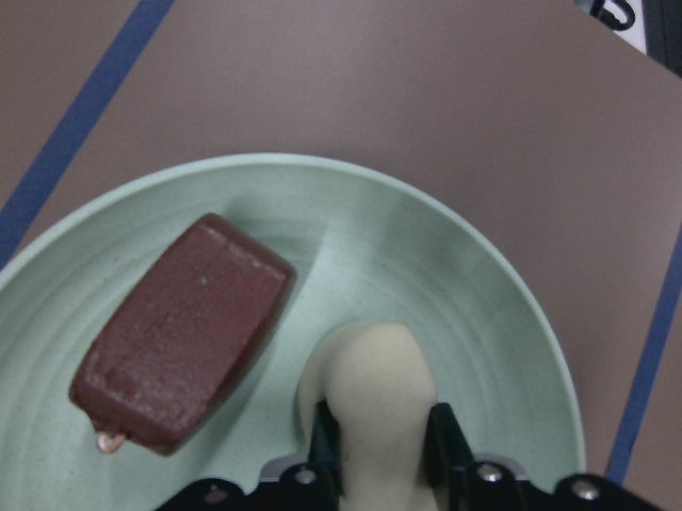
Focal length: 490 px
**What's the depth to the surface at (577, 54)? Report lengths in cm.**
22.2 centimeters

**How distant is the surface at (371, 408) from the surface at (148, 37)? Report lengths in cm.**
14.9 centimeters

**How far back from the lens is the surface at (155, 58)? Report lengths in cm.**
17.5 centimeters

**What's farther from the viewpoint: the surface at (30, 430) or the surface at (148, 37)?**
The surface at (148, 37)

